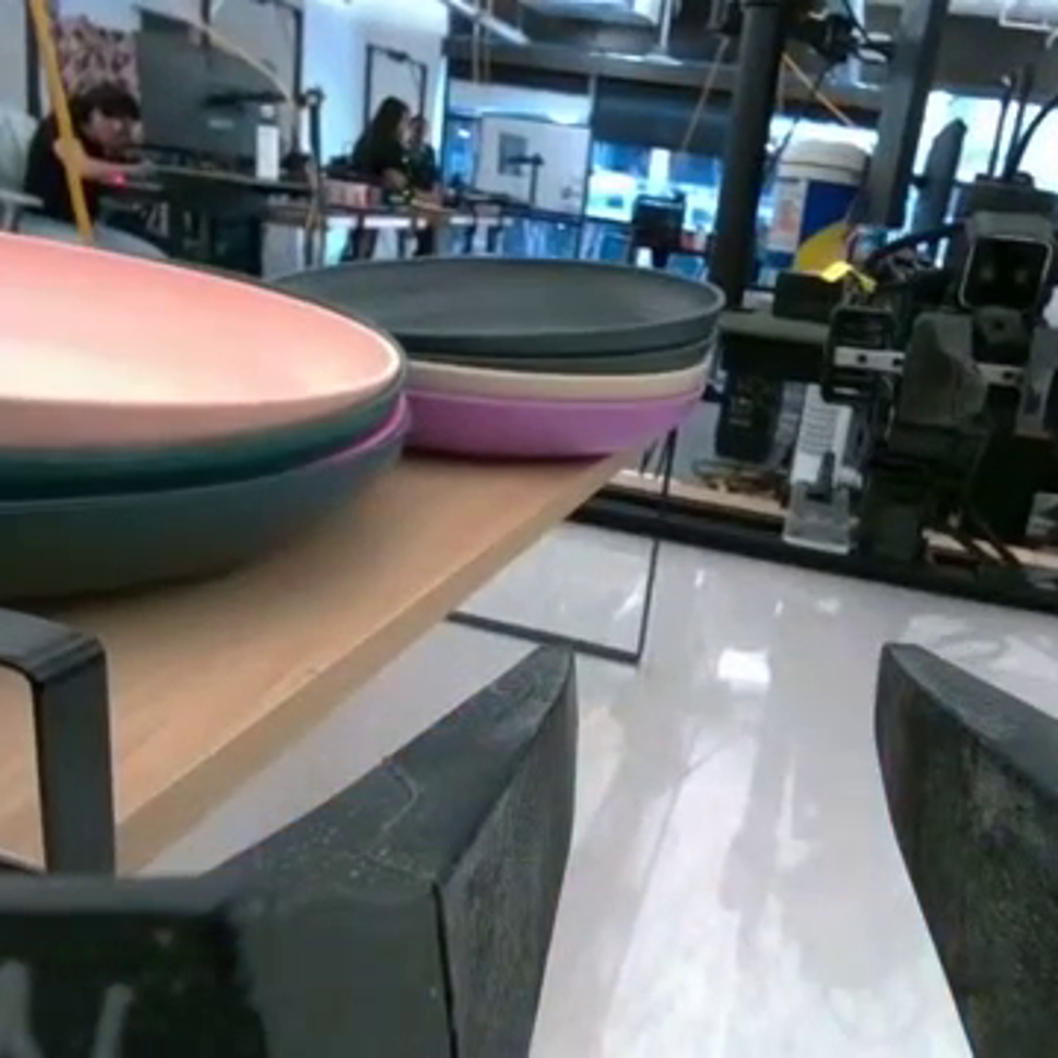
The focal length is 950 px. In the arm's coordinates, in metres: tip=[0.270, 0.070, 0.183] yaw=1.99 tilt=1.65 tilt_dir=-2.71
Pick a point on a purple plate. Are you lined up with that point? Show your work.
Purple plate: at (462, 424)
Where the gripper would land, going straight down: below the image
Offset right in the image: about -0.072 m
Offset up in the image: about 0.226 m
Image right, in the arm's axes = (cos(yaw), sin(yaw)) = (cos(1.99), sin(1.99)) = (-0.407, 0.913)
Image up, in the arm's axes = (-sin(yaw), cos(yaw)) = (-0.913, -0.407)
Move = offset right * image right + offset up * image up = -0.072 * (-0.407, 0.913) + 0.226 * (-0.913, -0.407) = (-0.177, -0.158) m
Goal = tip + move = (0.270, 0.070) + (-0.177, -0.158) = (0.093, -0.088) m
Length of the move = sqrt((-0.177)^2 + (-0.158)^2) = 0.237 m
Lined up (within 0.02 m)? 0.237 >= 0.02, so no
